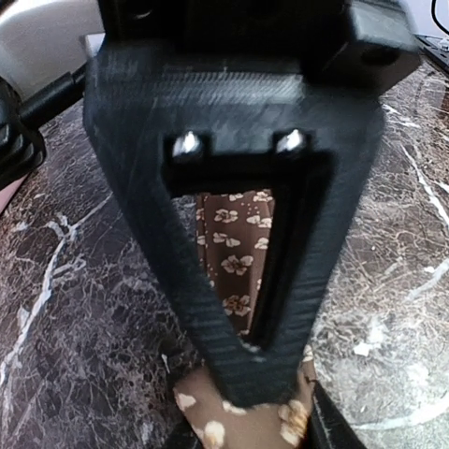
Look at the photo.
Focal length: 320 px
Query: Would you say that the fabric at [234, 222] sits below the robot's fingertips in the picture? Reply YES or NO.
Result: NO
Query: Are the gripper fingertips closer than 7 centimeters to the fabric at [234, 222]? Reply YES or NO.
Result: NO
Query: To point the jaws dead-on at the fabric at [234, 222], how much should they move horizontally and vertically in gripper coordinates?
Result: 1.3 centimeters to the left and 2.4 centimeters up
